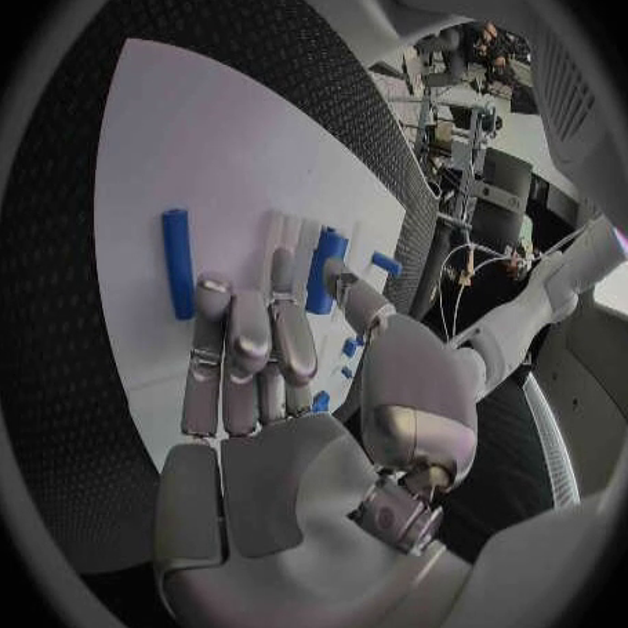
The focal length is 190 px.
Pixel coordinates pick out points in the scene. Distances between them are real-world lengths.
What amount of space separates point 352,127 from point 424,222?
386mm

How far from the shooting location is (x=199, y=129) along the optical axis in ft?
0.229

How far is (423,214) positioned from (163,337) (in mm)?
523

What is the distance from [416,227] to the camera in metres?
0.383

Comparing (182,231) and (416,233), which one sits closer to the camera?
(182,231)

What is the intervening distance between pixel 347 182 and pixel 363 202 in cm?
3.9

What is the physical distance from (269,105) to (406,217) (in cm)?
31.4

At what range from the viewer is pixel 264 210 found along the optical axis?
0.120 metres

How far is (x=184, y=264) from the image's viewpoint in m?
0.084

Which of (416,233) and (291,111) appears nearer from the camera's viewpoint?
(291,111)

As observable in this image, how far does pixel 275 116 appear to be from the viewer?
3.76 inches

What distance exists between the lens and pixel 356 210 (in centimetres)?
19.2

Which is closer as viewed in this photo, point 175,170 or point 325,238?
point 175,170

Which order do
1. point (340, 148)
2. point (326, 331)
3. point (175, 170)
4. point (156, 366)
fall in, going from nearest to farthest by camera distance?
point (175, 170) → point (156, 366) → point (340, 148) → point (326, 331)

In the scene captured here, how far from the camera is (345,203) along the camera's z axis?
17.5 centimetres

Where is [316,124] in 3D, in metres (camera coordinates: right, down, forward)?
(0.002, -0.121, 0.118)

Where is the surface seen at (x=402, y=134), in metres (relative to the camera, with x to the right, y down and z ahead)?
(0.135, -0.218, 0.211)

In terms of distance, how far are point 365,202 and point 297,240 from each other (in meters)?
0.104

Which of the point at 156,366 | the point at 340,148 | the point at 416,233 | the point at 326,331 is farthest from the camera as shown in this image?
the point at 416,233

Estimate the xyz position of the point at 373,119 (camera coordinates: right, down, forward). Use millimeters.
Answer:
(69, -179, 160)

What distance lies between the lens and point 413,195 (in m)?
0.313

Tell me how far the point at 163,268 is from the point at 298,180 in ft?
0.354

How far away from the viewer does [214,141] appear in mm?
79
